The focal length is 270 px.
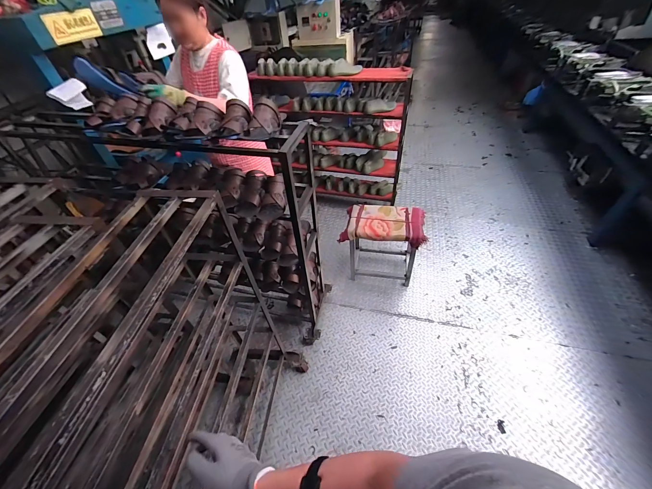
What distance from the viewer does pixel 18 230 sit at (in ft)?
2.17

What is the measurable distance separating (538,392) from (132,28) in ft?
9.40

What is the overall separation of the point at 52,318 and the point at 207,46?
1.34 metres

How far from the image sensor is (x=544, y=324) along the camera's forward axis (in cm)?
169.1

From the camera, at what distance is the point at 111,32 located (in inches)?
53.45

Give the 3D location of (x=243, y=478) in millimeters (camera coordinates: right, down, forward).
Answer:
(-139, 391, 459)

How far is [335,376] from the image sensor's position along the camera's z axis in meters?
1.50

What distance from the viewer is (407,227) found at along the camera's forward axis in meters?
1.58

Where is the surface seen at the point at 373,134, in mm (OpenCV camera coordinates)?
(346, -794, 1981)

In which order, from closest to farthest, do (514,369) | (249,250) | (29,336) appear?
(29,336) → (249,250) → (514,369)

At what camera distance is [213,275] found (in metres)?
1.54

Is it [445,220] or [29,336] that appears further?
[445,220]

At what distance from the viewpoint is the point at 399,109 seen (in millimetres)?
1844

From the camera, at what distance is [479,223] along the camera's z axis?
90.00 inches

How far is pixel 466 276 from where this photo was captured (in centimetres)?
195.4

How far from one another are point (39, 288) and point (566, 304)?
248.1 centimetres

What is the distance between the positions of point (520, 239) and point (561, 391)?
114.2cm

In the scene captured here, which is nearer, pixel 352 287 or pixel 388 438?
pixel 388 438

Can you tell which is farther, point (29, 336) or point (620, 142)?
point (620, 142)

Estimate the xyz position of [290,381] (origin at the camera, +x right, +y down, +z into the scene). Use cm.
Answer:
(-19.6, 74.7, 149.7)

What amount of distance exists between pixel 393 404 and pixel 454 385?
356 mm

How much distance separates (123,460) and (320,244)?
1.58 meters

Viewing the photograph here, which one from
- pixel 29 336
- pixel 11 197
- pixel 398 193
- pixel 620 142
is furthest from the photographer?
pixel 398 193
